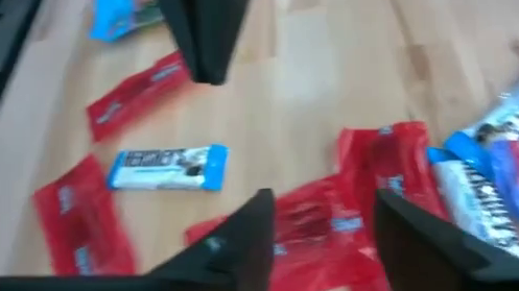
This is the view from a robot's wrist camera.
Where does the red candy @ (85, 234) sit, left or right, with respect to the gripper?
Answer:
Left!
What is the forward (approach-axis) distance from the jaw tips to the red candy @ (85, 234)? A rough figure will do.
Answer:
Around 10 centimeters to go.
